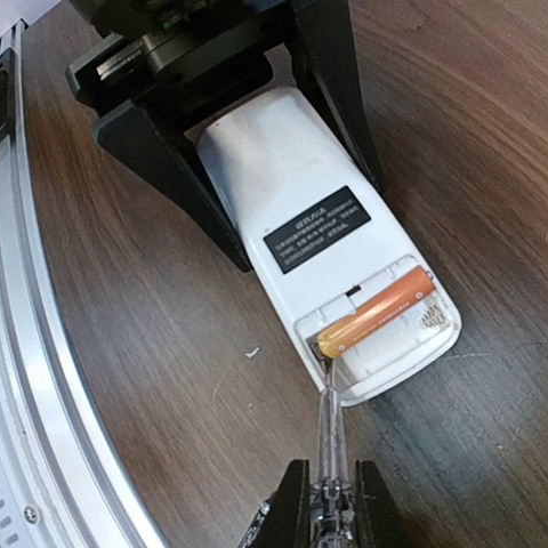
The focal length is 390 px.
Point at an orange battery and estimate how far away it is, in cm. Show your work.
Location: (413, 285)
Edge pixels: (321, 349), (428, 277)
Apparent size = sqrt((428 - 321)^2 + (349 - 277)^2) = 129 px
True size: about 4.3 cm
Depth = focal length * true size / apparent size = 390 * 4.3 / 129 = 13.0 cm
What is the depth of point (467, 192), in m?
0.162
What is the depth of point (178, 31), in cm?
10.6
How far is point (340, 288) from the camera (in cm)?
13.1
